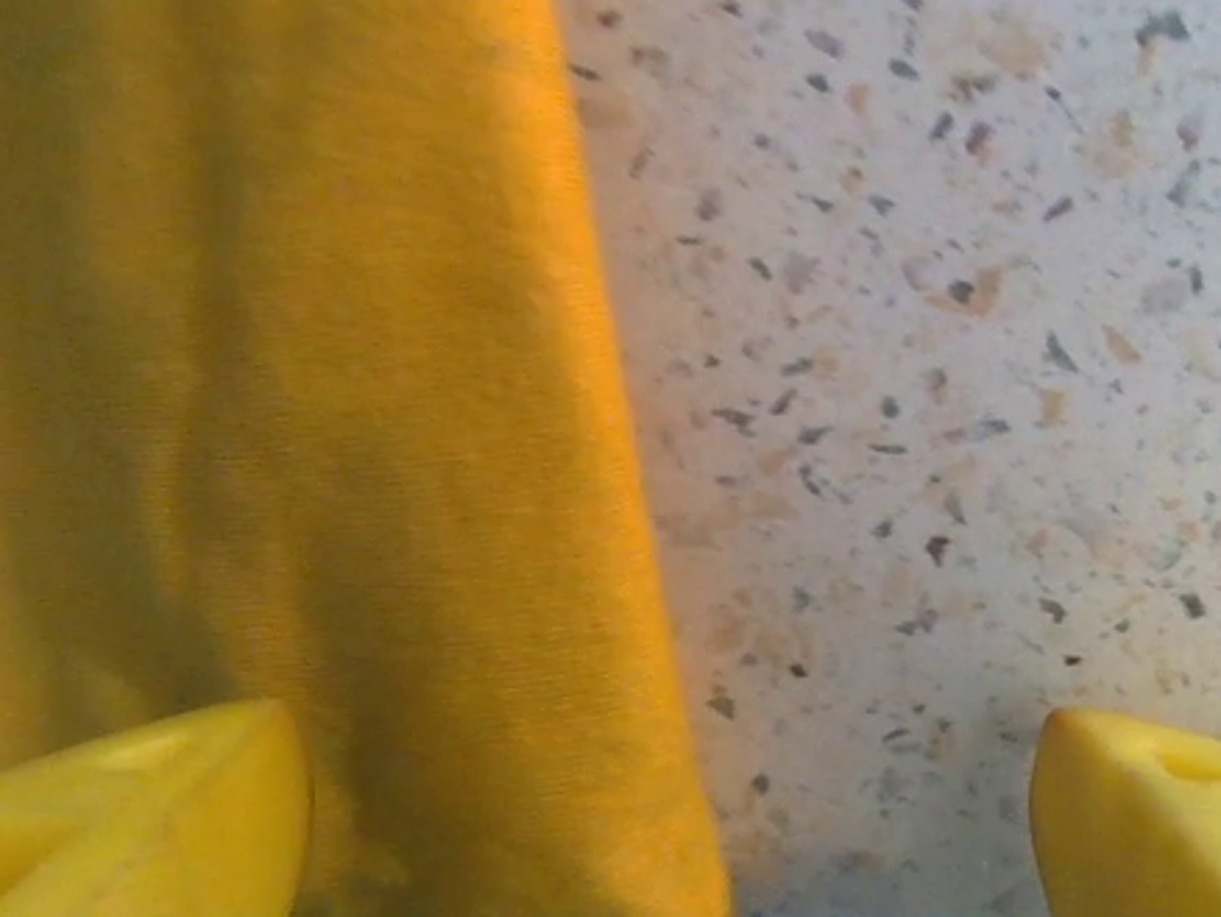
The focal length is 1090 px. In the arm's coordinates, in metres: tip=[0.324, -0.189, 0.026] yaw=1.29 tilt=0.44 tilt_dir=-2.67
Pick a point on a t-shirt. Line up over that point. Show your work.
T-shirt: pixel (177, 316)
Spot straight below the gripper: (677, 751)
Gap right in the image ≈ -0.051 m
Gap up in the image ≈ 0.036 m
Image right, in the arm's axes = (cos(yaw), sin(yaw)) = (cos(1.29), sin(1.29)) = (0.277, 0.961)
Image up, in the arm's axes = (-sin(yaw), cos(yaw)) = (-0.961, 0.277)
Move = gap right * image right + gap up * image up = -0.051 * (0.277, 0.961) + 0.036 * (-0.961, 0.277) = (-0.049, -0.039) m
New position = tip + move = (0.324, -0.189) + (-0.049, -0.039) = (0.275, -0.228) m
Distance to move = sqrt((-0.049)^2 + (-0.039)^2) = 0.063 m
Lined up to begin with (within 0.02 m)? 0.063 >= 0.02, so no
